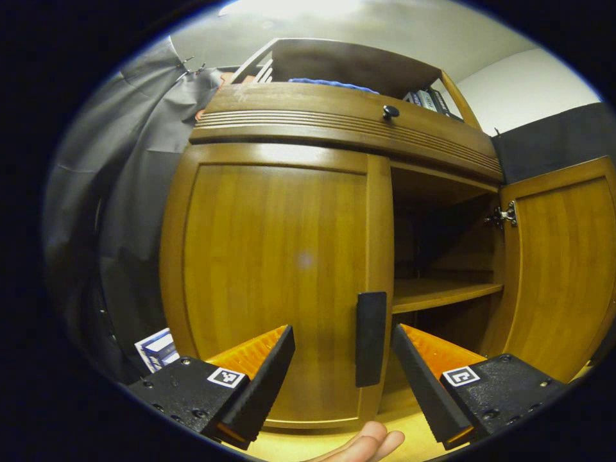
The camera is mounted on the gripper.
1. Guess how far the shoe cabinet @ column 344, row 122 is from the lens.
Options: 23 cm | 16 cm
23 cm
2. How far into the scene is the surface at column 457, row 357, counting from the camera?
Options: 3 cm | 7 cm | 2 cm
7 cm
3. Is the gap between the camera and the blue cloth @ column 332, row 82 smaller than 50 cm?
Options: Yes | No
Yes
